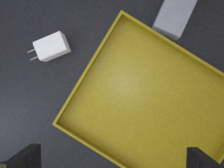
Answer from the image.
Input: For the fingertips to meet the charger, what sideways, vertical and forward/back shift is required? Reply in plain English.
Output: 9.6 centimeters to the left, 10.3 centimeters up and 11.9 centimeters forward to reach the charger.
